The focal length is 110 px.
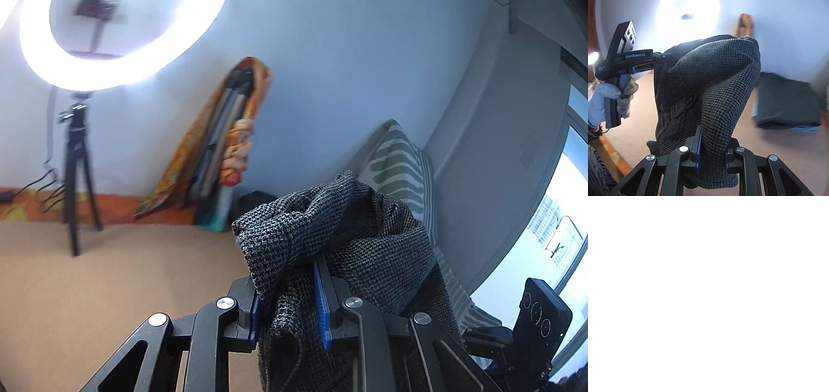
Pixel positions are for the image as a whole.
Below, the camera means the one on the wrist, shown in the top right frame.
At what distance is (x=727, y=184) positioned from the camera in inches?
3.21

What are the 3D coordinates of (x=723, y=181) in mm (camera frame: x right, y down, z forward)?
(14, 79, 81)

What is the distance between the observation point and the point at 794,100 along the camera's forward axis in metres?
0.258

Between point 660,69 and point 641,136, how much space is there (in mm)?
260

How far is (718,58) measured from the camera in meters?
0.115

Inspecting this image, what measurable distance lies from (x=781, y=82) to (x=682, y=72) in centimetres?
40.8

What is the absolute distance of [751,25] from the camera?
1.086 ft

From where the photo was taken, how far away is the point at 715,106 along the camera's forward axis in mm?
99

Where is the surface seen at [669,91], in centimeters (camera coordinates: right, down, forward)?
(-5.7, -1.0, 15.1)

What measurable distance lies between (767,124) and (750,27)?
354mm

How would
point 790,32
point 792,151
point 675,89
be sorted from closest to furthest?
1. point 675,89
2. point 792,151
3. point 790,32

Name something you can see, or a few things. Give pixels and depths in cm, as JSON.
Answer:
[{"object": "pants", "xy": [712, 83], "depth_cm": 12.2}]

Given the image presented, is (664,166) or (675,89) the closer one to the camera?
(664,166)

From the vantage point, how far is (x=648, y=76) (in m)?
0.676

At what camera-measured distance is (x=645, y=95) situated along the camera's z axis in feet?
1.600

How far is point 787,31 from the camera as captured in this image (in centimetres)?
32.5

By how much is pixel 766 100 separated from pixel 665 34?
66.4 centimetres

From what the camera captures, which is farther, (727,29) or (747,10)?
(727,29)
